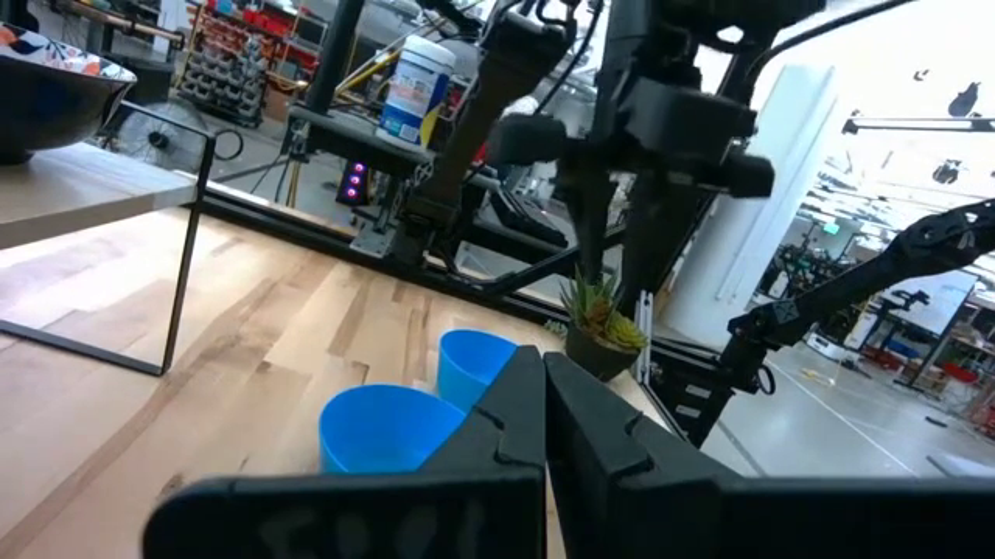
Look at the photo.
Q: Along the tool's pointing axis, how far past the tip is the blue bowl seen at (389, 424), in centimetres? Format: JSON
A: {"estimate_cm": 22.7}
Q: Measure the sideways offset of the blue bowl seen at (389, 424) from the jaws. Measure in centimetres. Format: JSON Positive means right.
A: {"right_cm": -9.7}
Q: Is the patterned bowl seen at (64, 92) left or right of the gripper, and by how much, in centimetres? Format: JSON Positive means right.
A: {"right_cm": -22.8}
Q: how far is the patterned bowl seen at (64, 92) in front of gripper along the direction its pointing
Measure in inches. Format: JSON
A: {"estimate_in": 6.6}
